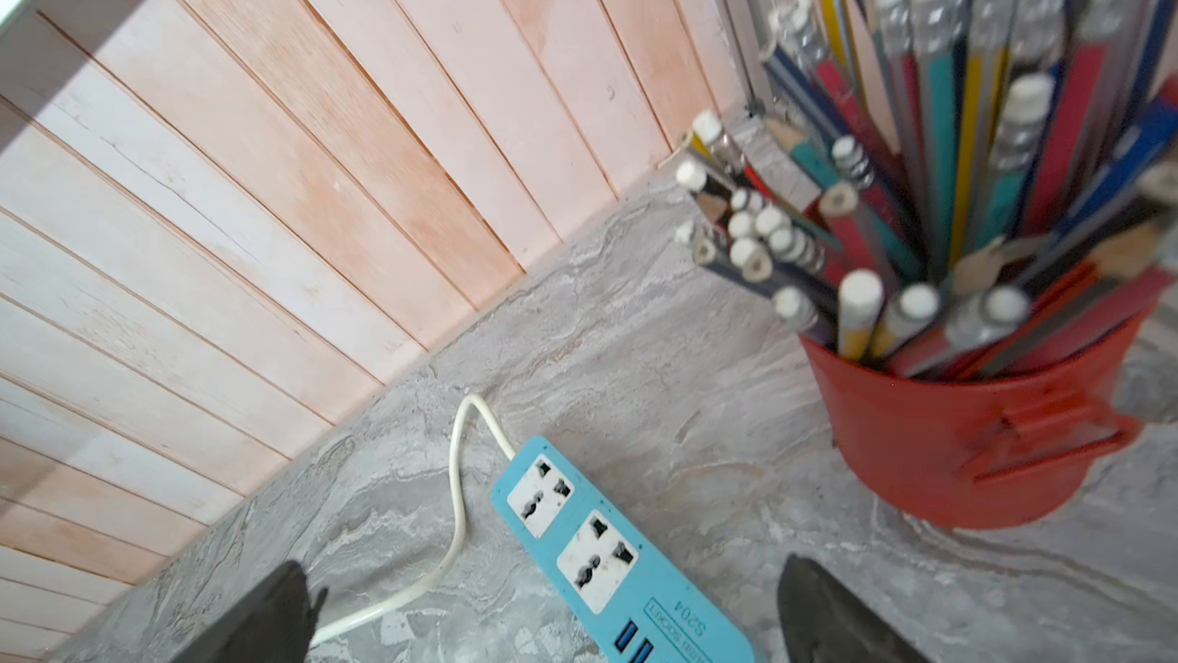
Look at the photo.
If a marble started at the red pencil cup at (x=973, y=455) and rolled straight toward the right edge of the photo, would it cross the photo's centre line?
Answer: no
If the arm must approach the plug at (x=596, y=561) from the side without crossing over the red pencil cup at (x=973, y=455) in the image, should it come from the left or right?
Answer: left
Which wording, closer to or farther from, turns 'the red pencil cup at (x=973, y=455) is ___ the lens than the plug at (x=596, y=561)' into an incorrect statement?
Answer: farther from
